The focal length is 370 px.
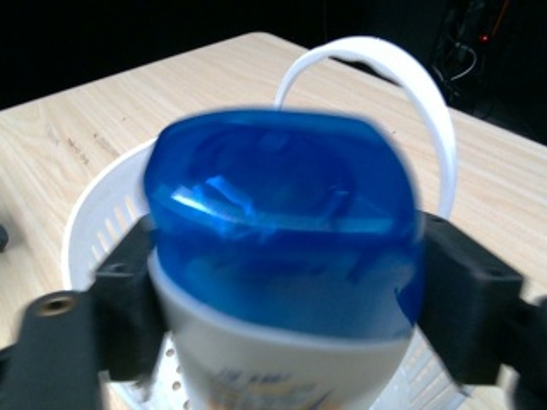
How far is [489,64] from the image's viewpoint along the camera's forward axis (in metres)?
1.499

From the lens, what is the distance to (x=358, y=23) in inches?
49.83

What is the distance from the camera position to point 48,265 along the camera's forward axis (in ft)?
0.818

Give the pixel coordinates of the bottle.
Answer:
[279, 282]

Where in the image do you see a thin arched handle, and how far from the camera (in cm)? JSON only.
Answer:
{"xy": [411, 94], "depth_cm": 11.7}

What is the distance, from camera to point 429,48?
3.794 ft

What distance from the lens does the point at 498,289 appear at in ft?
0.221

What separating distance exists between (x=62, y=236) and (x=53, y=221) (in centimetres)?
2.1

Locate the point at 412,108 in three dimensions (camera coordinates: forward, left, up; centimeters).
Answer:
(39.7, -14.5, 10.1)

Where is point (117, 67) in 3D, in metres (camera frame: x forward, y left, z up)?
(0.880, 0.380, 0.335)

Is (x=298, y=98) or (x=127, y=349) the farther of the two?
(x=298, y=98)

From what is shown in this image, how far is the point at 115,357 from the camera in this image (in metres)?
0.072

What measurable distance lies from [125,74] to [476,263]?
48.1 cm

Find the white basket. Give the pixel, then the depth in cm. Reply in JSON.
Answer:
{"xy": [91, 228], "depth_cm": 15.1}

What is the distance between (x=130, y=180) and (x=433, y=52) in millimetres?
1247

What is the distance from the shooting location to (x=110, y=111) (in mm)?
394

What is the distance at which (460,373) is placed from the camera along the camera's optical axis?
7.3cm

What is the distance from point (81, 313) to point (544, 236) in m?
0.311

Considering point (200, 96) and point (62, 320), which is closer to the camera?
point (62, 320)

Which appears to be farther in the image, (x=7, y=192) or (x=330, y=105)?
(x=330, y=105)
